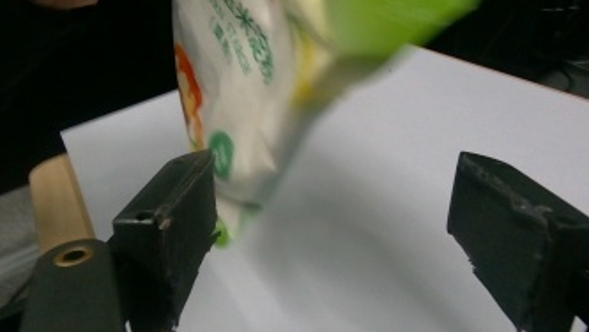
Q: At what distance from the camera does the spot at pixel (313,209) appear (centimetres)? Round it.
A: approximately 35 centimetres
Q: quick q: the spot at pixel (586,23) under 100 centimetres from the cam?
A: nope
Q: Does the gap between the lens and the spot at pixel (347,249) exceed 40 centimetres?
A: nope
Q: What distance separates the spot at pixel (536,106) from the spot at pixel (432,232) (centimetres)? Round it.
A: approximately 23 centimetres
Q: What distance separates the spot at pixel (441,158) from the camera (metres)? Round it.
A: approximately 0.38 metres
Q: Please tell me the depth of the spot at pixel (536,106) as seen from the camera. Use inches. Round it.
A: approximately 17 inches
